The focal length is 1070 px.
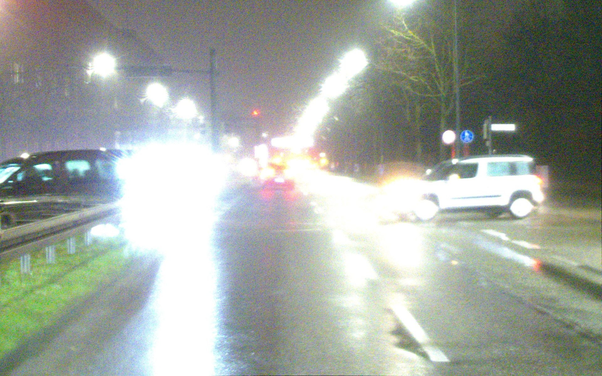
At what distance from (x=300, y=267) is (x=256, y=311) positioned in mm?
5030

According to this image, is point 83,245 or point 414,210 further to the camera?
point 414,210

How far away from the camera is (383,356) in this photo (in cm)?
876

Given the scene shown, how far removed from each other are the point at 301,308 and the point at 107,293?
2.15 meters

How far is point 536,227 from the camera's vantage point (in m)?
24.5

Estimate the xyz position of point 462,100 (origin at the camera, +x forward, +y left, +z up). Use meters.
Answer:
(57.39, -8.71, 4.46)

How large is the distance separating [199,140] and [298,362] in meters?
33.8

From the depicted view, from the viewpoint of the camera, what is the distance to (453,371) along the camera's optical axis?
805cm

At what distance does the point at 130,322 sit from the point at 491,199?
1784 centimetres

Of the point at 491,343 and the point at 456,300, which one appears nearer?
the point at 491,343

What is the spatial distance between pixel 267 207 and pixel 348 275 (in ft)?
90.5

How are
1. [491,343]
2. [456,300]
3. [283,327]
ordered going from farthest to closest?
[456,300] → [283,327] → [491,343]

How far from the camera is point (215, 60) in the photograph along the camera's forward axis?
4188 cm

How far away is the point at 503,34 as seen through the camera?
55.4 m

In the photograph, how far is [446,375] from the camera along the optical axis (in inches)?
315

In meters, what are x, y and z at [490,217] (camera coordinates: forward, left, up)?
(28.30, -5.05, -0.86)

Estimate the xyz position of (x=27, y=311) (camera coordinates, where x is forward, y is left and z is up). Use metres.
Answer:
(9.75, 2.46, -1.15)

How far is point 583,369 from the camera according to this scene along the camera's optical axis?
27.0 feet

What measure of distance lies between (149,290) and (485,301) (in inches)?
160

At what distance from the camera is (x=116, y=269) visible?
13.8 m

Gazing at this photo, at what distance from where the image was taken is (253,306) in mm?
11733

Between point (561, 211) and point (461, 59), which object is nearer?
point (561, 211)

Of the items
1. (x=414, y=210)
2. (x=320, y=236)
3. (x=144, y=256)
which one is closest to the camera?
(x=144, y=256)
